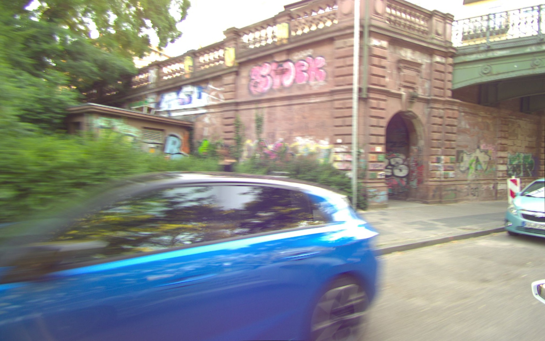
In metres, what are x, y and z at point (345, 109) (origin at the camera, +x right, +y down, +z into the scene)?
(2.60, -2.19, 10.20)

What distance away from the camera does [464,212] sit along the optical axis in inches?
383

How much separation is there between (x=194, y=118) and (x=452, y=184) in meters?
12.3

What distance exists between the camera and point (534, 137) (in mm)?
15752

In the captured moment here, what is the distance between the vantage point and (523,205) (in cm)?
676

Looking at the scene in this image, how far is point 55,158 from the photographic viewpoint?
5.75 metres

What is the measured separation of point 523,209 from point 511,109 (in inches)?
422

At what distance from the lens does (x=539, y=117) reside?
15.7 meters

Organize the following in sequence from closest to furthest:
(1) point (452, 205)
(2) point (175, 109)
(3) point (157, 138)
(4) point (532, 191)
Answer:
1. (4) point (532, 191)
2. (1) point (452, 205)
3. (3) point (157, 138)
4. (2) point (175, 109)

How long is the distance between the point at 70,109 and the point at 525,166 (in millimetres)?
22265

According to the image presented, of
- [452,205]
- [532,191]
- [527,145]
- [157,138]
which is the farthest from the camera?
[527,145]

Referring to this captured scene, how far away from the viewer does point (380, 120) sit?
10321 mm

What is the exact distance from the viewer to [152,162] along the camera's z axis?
367 inches

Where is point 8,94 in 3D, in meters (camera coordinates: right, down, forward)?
(-5.18, -1.47, 5.45)

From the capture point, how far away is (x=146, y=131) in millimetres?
12259

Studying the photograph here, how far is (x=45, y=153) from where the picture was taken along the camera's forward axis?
593 centimetres

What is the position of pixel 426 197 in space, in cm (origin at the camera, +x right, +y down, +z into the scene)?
(636, 100, 1170)

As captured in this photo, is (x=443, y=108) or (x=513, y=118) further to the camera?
(x=513, y=118)

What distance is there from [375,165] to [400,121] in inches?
149

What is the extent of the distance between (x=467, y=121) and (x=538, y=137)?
259 inches

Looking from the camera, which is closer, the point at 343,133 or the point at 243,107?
the point at 343,133

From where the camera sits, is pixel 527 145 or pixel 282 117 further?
pixel 527 145

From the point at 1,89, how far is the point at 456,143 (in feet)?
50.5
